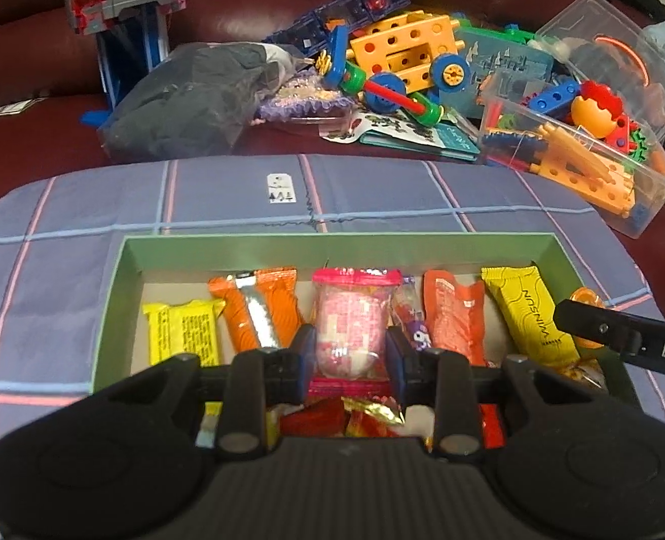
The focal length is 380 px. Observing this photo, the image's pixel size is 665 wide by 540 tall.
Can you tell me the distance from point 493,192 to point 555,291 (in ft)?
0.584

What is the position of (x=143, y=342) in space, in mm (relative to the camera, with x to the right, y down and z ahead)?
(-141, 56, 255)

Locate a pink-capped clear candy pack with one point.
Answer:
(352,318)

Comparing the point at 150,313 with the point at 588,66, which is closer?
the point at 150,313

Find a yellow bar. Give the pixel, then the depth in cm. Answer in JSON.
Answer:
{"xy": [529, 313], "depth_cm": 29.5}

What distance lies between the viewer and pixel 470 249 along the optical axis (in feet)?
1.030

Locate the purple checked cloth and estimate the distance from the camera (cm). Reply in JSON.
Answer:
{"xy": [66, 273], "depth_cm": 27.9}

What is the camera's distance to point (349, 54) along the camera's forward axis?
529mm

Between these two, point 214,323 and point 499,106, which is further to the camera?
point 499,106

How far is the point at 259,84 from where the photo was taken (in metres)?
0.475

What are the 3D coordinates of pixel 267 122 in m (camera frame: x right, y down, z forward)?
(-0.098, -0.217, 0.524)

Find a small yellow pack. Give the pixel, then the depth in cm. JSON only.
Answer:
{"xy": [182, 334], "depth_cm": 24.5}

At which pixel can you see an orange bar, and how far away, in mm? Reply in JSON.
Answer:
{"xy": [258, 313], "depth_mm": 262}

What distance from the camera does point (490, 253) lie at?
12.70 inches

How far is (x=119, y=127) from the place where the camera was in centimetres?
39.9

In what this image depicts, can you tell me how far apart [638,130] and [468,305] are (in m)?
0.600

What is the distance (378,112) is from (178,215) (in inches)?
15.17

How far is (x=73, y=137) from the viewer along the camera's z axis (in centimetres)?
50.8

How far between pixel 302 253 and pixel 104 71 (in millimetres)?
502

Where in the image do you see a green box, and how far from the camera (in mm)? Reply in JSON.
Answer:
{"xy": [344, 245], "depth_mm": 288}

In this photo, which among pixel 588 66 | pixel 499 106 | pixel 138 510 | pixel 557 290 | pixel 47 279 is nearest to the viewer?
pixel 138 510

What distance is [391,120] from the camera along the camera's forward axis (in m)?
0.563

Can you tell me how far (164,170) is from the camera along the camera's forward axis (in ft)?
1.242
